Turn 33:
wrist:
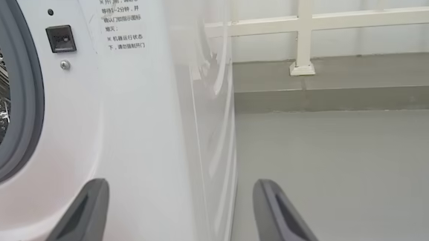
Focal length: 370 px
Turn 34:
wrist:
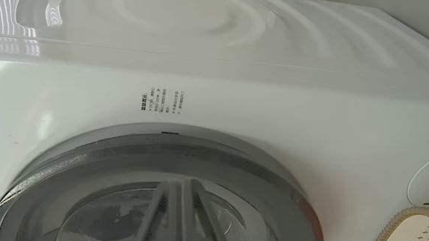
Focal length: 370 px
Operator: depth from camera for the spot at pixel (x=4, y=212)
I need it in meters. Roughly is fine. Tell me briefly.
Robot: Approximately 0.41 m.
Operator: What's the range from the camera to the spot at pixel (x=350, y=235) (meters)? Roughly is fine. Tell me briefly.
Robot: Estimated at 0.55 m.
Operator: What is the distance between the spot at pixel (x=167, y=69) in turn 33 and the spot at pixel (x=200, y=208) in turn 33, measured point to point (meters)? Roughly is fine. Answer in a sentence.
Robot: They're about 0.17 m apart.
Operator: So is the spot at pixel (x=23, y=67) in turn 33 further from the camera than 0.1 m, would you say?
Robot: yes
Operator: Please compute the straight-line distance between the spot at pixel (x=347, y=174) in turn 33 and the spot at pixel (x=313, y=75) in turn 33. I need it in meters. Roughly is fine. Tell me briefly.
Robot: About 0.43 m.
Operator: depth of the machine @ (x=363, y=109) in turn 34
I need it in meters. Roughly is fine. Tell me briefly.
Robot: About 0.45 m from the camera.
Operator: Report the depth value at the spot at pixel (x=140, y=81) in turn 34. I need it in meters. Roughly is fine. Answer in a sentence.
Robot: The camera is 0.40 m from the spot at pixel (x=140, y=81) in turn 34.
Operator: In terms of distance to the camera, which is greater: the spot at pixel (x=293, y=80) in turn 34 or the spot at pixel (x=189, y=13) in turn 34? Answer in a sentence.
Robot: The spot at pixel (x=189, y=13) in turn 34 lies farther out.
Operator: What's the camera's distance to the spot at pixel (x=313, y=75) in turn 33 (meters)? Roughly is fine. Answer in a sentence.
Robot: The camera is 1.21 m from the spot at pixel (x=313, y=75) in turn 33.
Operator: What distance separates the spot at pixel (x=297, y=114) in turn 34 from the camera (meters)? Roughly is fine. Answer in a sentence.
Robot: The spot at pixel (x=297, y=114) in turn 34 sits about 0.44 m away.
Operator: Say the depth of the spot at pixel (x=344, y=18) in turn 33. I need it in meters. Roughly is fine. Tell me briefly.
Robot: 1.18 m or so.
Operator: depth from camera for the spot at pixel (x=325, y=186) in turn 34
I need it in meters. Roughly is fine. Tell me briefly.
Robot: Approximately 0.50 m.
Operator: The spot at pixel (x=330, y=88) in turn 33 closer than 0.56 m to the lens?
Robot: no
